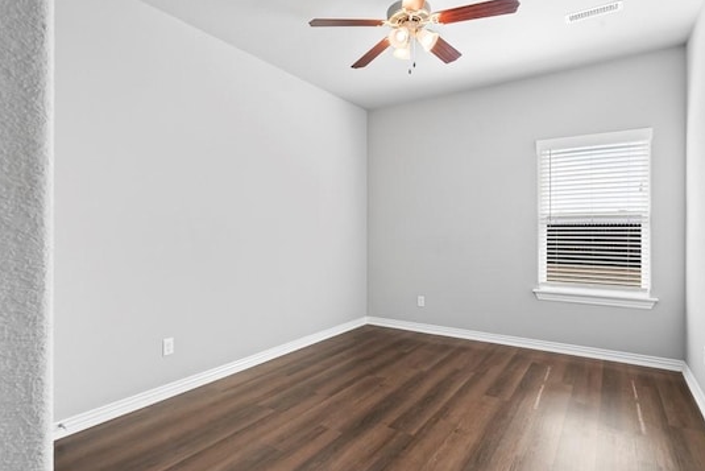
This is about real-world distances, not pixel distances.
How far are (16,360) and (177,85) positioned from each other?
3193mm

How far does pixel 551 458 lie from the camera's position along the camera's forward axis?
7.22 feet

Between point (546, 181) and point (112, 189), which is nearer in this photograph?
point (112, 189)

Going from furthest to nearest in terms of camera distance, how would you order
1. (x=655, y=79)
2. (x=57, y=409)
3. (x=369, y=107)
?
(x=369, y=107) → (x=655, y=79) → (x=57, y=409)

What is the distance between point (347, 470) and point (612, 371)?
8.91 ft

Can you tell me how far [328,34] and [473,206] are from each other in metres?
2.38

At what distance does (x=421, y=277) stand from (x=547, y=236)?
58.6 inches

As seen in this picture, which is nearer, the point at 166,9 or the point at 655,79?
the point at 166,9

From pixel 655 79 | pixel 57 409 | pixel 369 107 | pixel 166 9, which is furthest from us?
pixel 369 107

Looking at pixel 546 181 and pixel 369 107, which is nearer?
pixel 546 181

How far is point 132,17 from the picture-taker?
2845mm

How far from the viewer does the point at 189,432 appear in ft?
8.22

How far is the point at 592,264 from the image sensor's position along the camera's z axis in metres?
4.02

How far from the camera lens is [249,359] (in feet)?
12.1

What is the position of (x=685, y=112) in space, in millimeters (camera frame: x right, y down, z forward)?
(2856, -1047, 3550)

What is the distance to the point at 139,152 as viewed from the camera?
113 inches

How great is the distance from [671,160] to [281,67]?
3.64 metres

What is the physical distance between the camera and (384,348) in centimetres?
425

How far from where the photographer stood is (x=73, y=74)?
2531 millimetres

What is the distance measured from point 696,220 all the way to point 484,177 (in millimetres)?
1942

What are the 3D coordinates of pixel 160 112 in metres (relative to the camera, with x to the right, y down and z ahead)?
(-1.40, -0.89, 3.01)

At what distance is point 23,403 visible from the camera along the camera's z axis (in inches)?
14.3

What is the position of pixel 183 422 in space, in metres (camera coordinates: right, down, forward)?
(-1.09, 1.21, 2.63)
